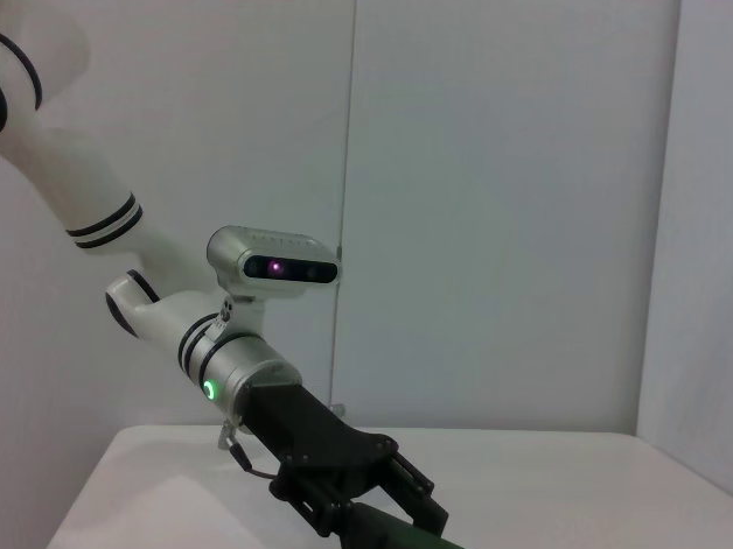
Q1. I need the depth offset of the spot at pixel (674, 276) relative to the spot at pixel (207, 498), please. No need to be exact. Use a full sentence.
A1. The spot at pixel (674, 276) is more remote from the camera than the spot at pixel (207, 498) by 7 in.

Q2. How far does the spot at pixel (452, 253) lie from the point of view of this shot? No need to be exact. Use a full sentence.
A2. From where the picture was taken, the spot at pixel (452, 253) is about 31 in away.

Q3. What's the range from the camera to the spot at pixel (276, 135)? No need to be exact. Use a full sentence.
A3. Relative to the camera, the spot at pixel (276, 135) sits at a depth of 28 in.

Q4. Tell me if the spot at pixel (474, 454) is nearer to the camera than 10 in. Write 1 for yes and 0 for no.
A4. 0

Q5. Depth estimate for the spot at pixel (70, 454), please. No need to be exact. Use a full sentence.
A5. The distance from the camera to the spot at pixel (70, 454) comes out to 29 in.

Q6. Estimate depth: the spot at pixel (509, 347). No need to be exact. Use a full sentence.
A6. Measured from the camera, the spot at pixel (509, 347) is 32 in away.

